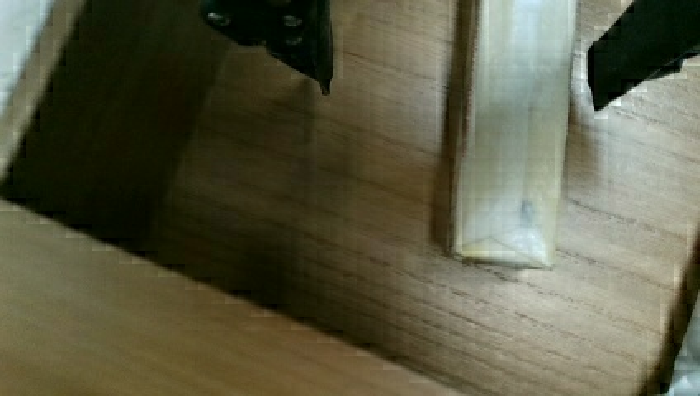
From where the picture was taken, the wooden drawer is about 18.9 cm away.
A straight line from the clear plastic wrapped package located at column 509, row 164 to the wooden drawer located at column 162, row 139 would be 12.4 cm long.
